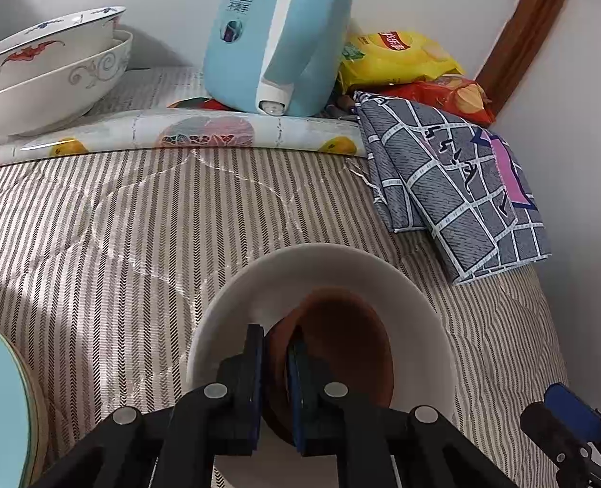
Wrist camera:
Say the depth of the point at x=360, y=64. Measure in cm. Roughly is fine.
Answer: Around 30 cm.
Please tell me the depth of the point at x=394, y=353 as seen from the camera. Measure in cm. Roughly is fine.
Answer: Around 14 cm.
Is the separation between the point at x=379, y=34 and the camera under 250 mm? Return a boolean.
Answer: False
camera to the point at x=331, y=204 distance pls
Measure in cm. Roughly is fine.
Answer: Around 24 cm.
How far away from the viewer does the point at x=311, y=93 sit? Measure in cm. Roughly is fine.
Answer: Around 27 cm.
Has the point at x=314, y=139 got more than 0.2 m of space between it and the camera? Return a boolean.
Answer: True
